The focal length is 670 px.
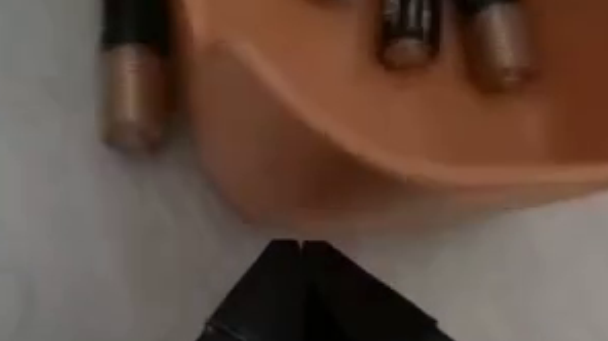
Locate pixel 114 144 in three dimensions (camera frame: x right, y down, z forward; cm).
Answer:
(-3.9, -0.5, 13.3)

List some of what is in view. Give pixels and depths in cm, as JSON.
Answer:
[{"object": "orange bin", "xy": [596, 89], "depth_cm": 16.3}]

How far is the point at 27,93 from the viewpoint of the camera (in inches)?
5.28

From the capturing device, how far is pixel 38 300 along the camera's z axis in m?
0.121

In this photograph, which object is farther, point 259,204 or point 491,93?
point 491,93

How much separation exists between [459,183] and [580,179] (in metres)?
0.021

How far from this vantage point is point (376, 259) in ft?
0.486

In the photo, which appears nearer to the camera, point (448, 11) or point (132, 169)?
point (132, 169)

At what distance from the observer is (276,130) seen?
3.51 inches

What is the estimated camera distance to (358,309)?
81 millimetres

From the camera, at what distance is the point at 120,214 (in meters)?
0.132

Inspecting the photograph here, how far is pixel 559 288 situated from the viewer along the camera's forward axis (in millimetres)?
161

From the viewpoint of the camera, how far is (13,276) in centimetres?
12.1

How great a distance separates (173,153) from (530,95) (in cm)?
9.1

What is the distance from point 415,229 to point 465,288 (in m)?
0.017

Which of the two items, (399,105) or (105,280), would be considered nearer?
(105,280)

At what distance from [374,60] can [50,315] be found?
0.092 meters

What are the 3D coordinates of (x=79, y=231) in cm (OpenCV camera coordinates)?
(-4.4, 1.2, 12.8)
